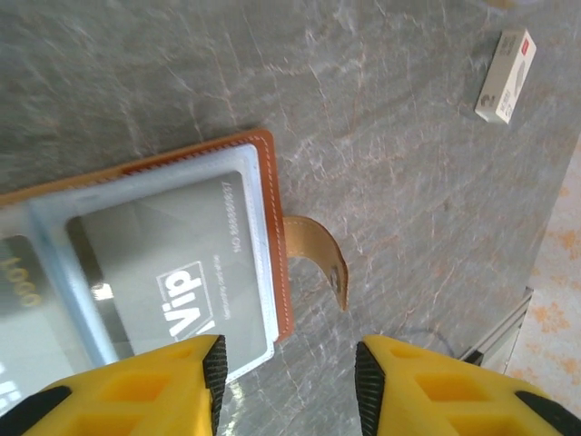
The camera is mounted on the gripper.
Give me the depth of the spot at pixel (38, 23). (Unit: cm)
8.7
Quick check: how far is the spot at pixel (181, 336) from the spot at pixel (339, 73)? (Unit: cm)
12.7
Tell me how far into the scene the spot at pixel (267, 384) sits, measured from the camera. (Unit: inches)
7.7
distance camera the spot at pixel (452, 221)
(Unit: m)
0.291
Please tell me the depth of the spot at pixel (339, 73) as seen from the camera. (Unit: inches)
6.2
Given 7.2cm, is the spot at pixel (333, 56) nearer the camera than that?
nope
